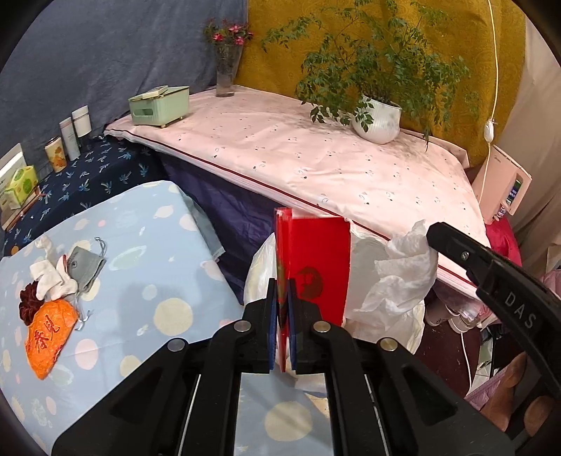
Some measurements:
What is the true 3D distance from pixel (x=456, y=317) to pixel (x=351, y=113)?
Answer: approx. 724 mm
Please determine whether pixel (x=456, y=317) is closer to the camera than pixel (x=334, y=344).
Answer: nope
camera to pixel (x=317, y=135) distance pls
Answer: approx. 566 mm
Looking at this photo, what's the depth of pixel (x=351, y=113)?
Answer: approx. 570 mm
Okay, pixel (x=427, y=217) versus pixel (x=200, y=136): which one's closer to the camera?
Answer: pixel (x=427, y=217)
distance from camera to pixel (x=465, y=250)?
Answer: approx. 95 mm
